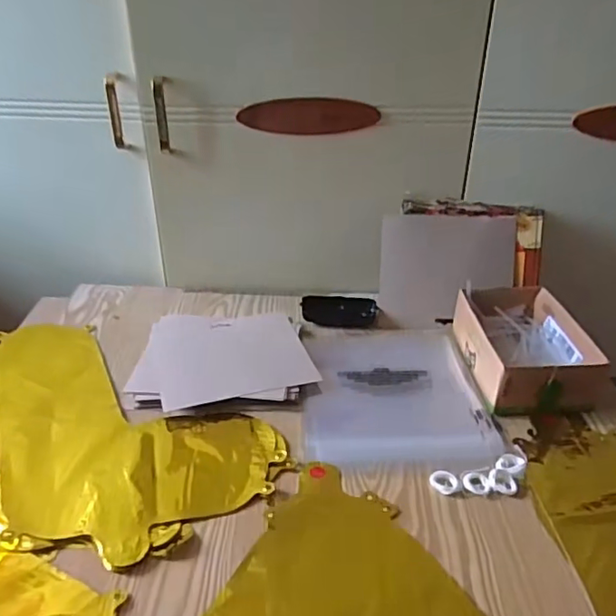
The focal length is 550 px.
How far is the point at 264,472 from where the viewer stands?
0.569 m

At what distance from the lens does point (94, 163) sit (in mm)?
1170

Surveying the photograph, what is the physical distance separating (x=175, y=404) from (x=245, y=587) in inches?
10.04

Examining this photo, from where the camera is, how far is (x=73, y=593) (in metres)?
0.454

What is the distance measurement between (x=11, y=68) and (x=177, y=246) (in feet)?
1.807

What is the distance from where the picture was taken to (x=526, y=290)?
0.806m

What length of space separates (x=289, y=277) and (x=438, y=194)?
0.263m

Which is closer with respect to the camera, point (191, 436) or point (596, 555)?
point (596, 555)

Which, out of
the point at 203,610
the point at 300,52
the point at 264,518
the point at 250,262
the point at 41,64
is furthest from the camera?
the point at 41,64

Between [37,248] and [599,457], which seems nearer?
[599,457]

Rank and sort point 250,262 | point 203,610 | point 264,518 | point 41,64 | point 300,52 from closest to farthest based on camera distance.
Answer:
point 203,610 → point 264,518 → point 300,52 → point 250,262 → point 41,64

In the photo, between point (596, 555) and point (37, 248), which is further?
point (37, 248)

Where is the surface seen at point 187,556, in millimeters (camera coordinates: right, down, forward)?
(-106, 220, 489)

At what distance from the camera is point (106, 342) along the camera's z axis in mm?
775

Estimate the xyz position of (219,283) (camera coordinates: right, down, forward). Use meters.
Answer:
(-0.143, -0.040, 0.895)

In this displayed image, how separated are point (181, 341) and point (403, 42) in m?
0.522

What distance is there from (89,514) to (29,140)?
2.821ft

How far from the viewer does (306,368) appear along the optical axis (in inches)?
28.15

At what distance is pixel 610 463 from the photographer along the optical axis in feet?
1.931

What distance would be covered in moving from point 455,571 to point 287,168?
1.927 ft

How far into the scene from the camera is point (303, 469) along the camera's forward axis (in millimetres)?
576

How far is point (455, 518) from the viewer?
52.5 centimetres

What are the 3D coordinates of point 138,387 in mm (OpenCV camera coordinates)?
(-206, 96, 670)
